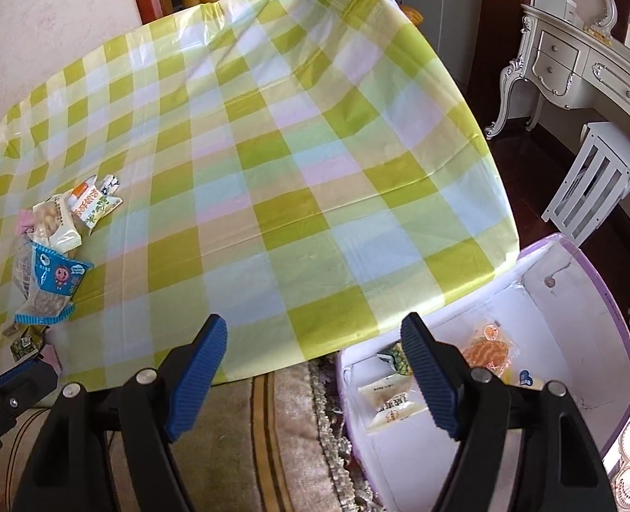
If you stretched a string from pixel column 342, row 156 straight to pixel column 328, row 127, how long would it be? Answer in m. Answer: Close to 0.054m.
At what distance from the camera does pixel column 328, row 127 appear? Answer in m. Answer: 0.314m or so.
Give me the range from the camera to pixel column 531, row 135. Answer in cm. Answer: Depth: 128.7cm.
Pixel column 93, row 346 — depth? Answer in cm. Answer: I'd estimate 19.3cm.
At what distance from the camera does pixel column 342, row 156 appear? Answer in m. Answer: I'd say 0.289m.
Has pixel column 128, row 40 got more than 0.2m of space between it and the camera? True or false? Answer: true
